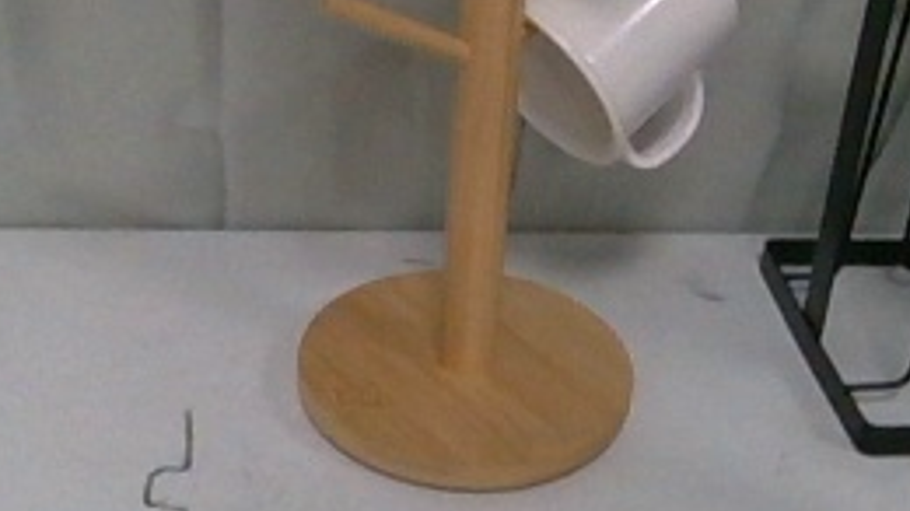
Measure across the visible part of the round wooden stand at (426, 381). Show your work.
True size ≈ 12.5 cm
Endpoints: (299, 381), (631, 381)
Size in pixels = 631 − 299 = 332 px
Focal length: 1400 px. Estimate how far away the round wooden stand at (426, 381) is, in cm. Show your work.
Distance = focal length × true size ÷ size in pixels = 1400 × 12.5 ÷ 332 = 52.7 cm
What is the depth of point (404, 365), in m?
0.531
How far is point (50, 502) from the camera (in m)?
0.486
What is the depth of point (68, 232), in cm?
64.0
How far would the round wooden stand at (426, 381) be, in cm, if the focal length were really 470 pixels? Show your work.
Distance = focal length × true size ÷ size in pixels = 470 × 12.5 ÷ 332 = 17.7 cm
